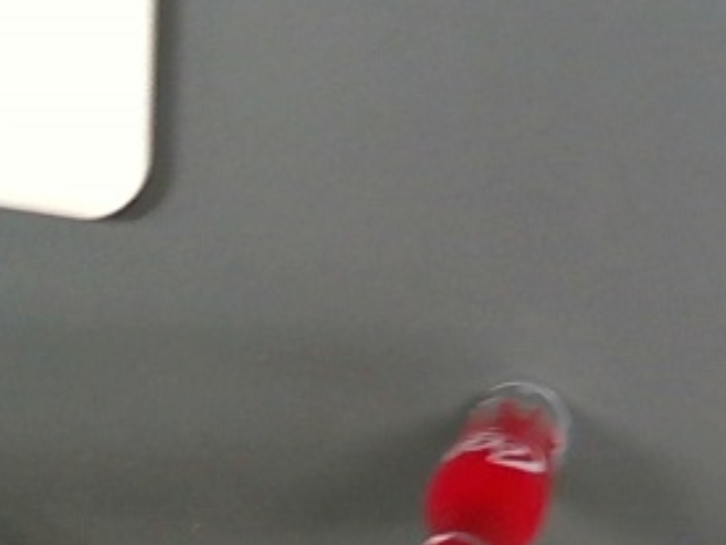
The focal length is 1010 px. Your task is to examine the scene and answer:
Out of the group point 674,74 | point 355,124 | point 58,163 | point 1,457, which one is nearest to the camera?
point 674,74

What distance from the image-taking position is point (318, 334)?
56.1 cm

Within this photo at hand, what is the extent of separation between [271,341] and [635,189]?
21.4 cm

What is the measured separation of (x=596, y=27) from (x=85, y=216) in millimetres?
290

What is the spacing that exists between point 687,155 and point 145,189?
28.8 cm

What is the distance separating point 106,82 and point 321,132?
11.7cm

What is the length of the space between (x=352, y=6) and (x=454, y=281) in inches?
5.81

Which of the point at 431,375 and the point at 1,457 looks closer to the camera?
the point at 431,375

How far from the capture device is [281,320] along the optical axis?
1.855ft

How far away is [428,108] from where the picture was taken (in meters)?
0.524

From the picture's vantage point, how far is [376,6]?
52.2 centimetres

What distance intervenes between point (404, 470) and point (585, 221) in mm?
172

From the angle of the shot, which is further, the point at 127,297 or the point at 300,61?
the point at 127,297

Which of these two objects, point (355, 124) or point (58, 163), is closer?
point (355, 124)

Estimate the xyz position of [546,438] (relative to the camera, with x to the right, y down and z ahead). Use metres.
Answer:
(0.090, 0.082, 0.487)

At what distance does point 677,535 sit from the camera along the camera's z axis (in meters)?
0.527

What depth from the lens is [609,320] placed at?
1.697 ft

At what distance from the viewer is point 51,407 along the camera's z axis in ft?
2.011

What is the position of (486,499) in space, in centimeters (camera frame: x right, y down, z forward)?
(5.1, 9.4, 41.3)

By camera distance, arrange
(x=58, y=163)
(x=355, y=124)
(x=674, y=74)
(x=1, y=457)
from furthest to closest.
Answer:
(x=1, y=457)
(x=58, y=163)
(x=355, y=124)
(x=674, y=74)

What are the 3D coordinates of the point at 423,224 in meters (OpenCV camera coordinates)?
(0.033, -0.025, 0.535)

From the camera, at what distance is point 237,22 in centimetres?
54.3

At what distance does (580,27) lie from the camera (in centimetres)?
49.7
